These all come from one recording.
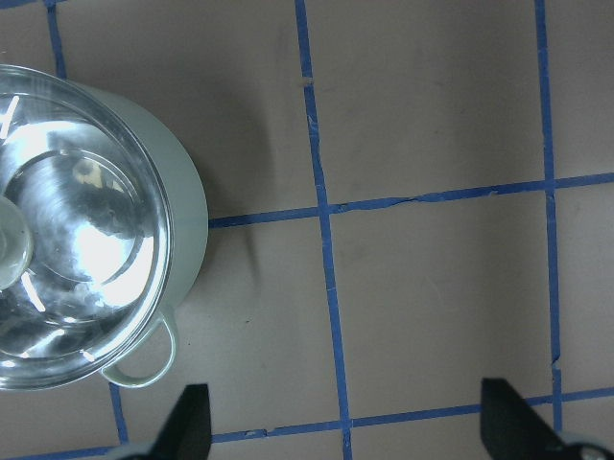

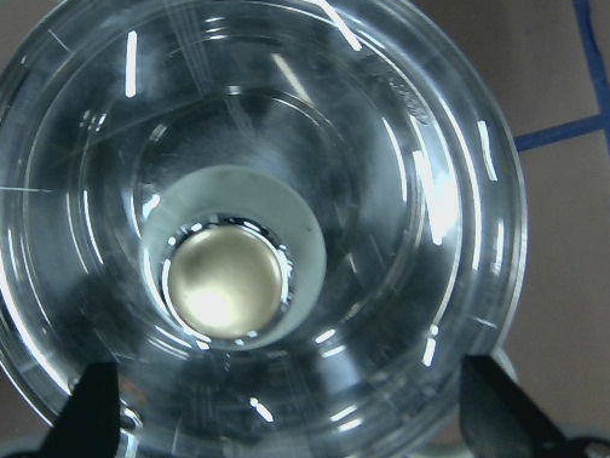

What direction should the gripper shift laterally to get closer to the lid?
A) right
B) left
A) right
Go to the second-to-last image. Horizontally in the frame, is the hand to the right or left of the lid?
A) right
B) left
A) right
